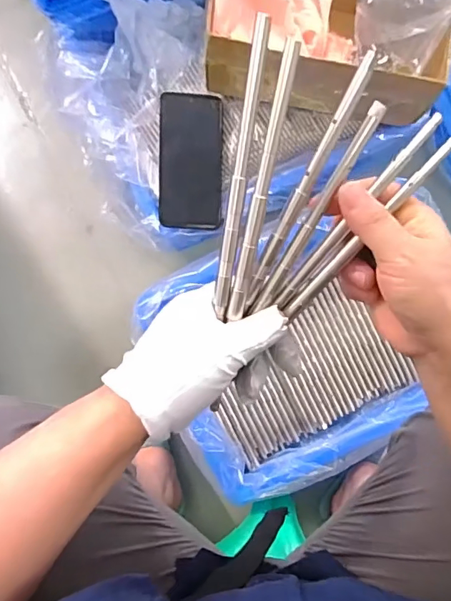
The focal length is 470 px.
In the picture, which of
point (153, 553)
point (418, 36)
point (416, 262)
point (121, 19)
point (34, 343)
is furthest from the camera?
point (34, 343)

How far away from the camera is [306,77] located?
0.62m

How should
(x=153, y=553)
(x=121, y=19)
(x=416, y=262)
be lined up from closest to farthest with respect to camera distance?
(x=416, y=262) → (x=153, y=553) → (x=121, y=19)

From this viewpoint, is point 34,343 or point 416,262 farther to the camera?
point 34,343

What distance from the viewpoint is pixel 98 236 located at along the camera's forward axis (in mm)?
772

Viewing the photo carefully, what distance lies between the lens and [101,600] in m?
0.22

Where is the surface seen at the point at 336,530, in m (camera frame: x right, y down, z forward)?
(0.108, 0.226, 0.418)

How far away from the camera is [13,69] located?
810mm

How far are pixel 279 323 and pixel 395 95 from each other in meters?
0.47

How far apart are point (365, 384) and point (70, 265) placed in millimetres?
482

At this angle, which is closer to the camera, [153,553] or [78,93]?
[153,553]

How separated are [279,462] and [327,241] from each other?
0.40m

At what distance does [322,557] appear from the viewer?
0.38 meters

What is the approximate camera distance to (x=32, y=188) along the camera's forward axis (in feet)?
2.59

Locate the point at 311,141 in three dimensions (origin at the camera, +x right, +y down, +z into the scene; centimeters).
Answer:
(12.1, -20.8, 65.2)

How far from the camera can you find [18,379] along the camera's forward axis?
74.7 cm

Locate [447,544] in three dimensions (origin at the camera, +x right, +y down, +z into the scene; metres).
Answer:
(0.175, 0.192, 0.322)

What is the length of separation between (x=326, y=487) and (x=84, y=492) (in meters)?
0.50

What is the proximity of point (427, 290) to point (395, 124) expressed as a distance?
19.32 inches

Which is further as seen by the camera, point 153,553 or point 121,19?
point 121,19

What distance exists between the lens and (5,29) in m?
0.82

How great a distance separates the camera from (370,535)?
37.5 cm
